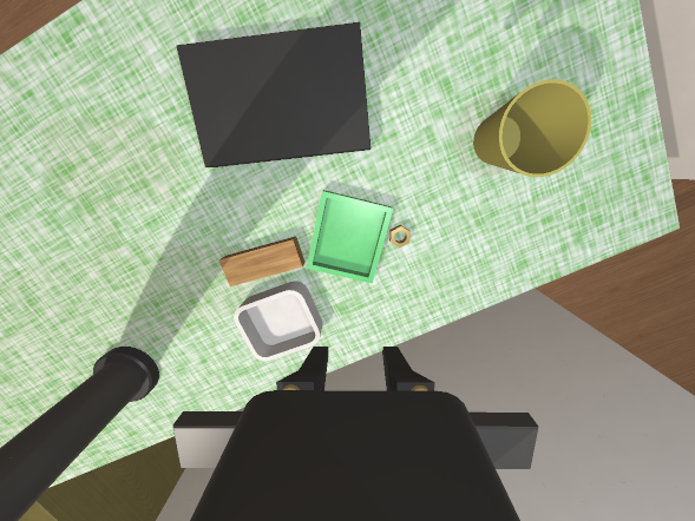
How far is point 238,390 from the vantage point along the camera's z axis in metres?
0.492

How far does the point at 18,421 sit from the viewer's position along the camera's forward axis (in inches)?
20.62

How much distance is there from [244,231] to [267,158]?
110 millimetres

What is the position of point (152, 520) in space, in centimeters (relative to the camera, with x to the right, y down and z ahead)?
(-68.3, 91.3, 107.7)

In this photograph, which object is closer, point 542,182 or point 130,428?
point 542,182

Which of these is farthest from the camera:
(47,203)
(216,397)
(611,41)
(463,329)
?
(463,329)

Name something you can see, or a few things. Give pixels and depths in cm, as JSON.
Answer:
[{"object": "tray", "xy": [348, 236], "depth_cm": 40.6}, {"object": "box", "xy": [277, 94], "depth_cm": 33.3}, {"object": "nut", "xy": [400, 242], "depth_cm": 40.2}, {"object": "block", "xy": [262, 261], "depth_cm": 40.0}, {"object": "cup", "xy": [536, 130], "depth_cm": 33.3}]

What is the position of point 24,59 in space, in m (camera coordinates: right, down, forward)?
(-0.382, -0.239, 0.358)

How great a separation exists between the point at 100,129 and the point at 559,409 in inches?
36.07

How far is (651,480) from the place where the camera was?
45.1cm

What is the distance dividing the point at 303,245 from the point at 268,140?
0.463 ft

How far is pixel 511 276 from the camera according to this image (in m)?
0.420

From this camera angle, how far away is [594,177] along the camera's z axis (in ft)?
1.233

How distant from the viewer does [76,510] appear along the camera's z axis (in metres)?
0.905

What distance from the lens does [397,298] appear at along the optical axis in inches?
17.14

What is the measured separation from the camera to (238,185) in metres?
0.394

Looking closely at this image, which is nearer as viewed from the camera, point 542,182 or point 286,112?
point 286,112

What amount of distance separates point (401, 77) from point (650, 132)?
1.049 feet
